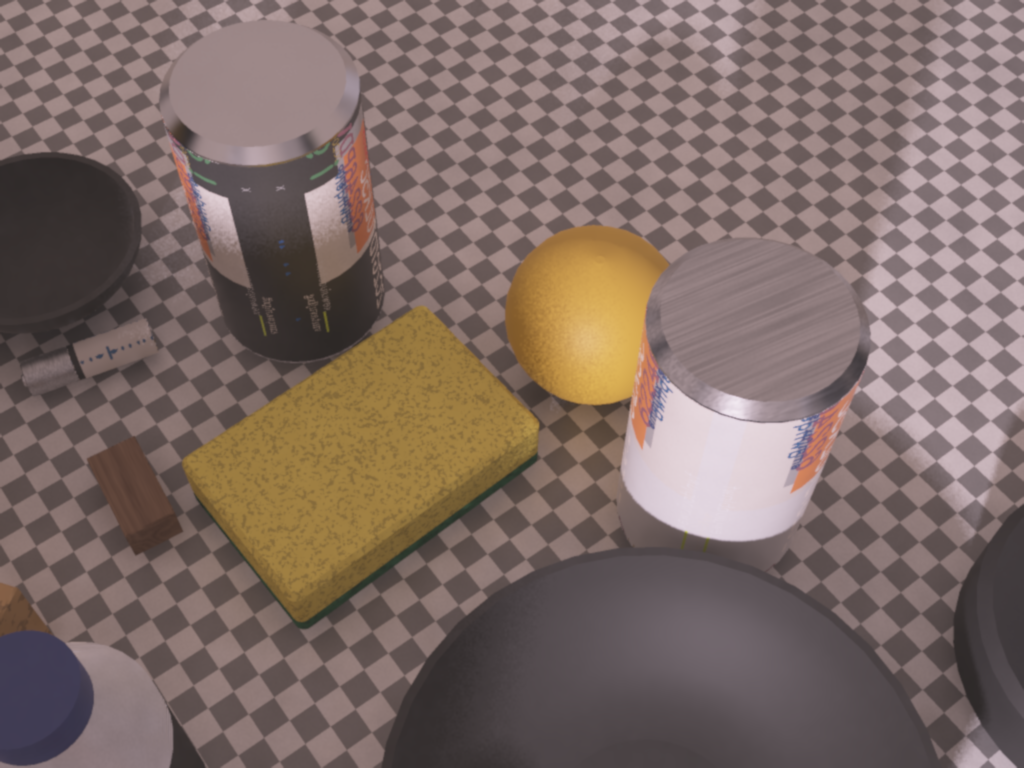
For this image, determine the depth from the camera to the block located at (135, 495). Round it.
~47 centimetres

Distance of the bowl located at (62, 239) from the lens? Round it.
~55 centimetres

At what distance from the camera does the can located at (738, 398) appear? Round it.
~37 centimetres

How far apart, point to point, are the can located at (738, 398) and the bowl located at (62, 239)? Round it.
~31 centimetres

